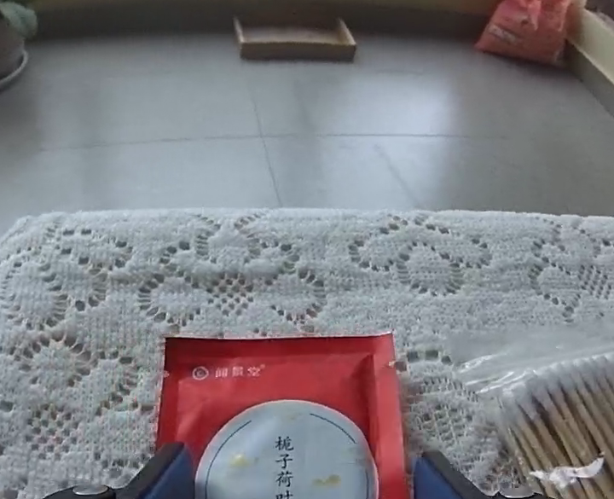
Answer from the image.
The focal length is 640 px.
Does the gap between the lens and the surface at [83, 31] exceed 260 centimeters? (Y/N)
N

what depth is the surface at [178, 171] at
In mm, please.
1162 millimeters

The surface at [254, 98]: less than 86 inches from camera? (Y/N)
Y

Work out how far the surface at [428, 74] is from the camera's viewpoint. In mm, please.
1564 millimeters

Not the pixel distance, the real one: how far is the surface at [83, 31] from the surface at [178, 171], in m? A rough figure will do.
0.69 meters

